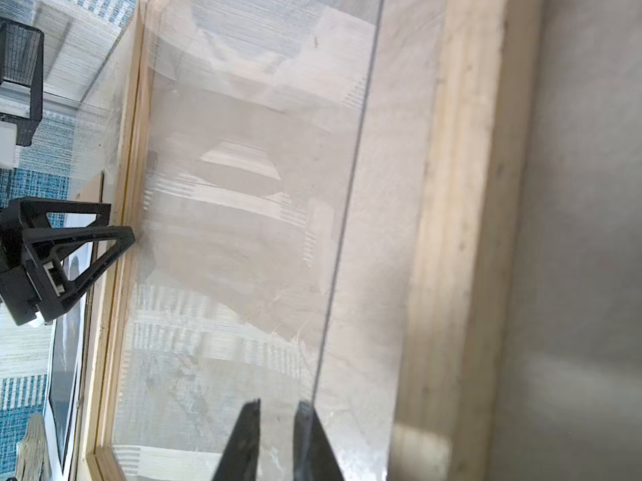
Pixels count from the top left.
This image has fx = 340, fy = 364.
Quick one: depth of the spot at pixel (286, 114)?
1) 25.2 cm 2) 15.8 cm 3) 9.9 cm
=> 2
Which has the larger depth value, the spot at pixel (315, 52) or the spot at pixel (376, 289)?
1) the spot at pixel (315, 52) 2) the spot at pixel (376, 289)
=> 1
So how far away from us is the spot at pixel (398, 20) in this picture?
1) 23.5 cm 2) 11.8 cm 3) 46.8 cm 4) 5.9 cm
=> 2
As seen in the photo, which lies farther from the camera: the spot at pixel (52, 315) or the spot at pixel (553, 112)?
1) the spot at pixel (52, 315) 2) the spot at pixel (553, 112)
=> 1
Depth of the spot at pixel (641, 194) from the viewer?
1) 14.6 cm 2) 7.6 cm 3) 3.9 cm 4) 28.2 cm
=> 2
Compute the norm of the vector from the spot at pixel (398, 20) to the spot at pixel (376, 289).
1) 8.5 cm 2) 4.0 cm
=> 1
